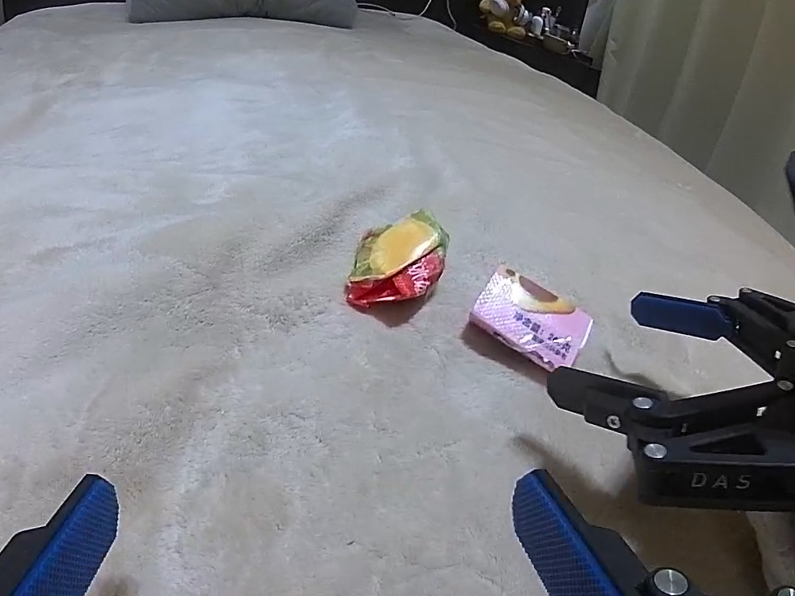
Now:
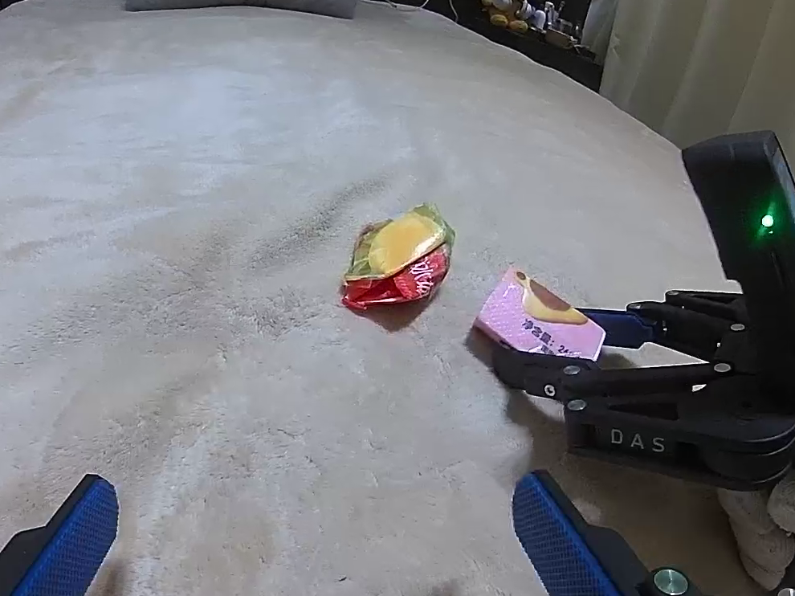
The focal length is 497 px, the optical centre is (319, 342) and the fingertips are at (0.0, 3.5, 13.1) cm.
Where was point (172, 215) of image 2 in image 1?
[188, 222]
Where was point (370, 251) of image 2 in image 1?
[371, 254]
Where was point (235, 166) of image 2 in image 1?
[245, 176]
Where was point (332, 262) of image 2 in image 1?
[336, 264]
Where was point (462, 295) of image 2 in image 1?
[457, 294]
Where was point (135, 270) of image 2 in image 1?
[157, 272]
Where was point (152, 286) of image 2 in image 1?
[173, 287]
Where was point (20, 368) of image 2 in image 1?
[53, 360]
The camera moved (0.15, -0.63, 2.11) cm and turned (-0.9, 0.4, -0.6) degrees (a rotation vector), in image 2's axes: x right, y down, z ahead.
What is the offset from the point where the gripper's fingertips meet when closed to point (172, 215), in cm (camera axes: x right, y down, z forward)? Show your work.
Same point in image 1: (188, 222)
Lens distortion: too large to triangulate
Depth by eye ≈ 25.1 cm
Right of the camera ≈ -7.8 cm
Down from the camera ≈ -6.8 cm
Offset = (right, down, depth) − fingertips = (-7.8, -6.8, 25.1) − (0.0, 3.5, 13.1) = (-7.8, -10.3, 12.0) cm
Would the fingertips close on that exact spot? no
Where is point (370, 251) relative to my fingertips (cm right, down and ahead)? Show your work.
Same point in image 1: (371, 254)
Lens distortion: small
Corrected for the turn = (371, 254) rotated by (0.9, -0.4, 0.6) degrees = (369, 247)
Shift in y = 247 − 251 = -4 px, too small to triangulate
Depth by eye ≈ 24.2 cm
Right of the camera = (x − centre x) × depth ÷ focal length = (370 − 319) × 24.2 ÷ 497 = 2.5 cm
Down from the camera = (y − centre y) × depth ÷ focal length = (251 − 342) × 24.2 ÷ 497 = -4.4 cm
Offset = (right, down, depth) − fingertips = (2.5, -4.4, 24.2) − (0.0, 3.5, 13.1) = (2.5, -7.9, 11.1) cm
Would the fingertips close on that exact spot? no
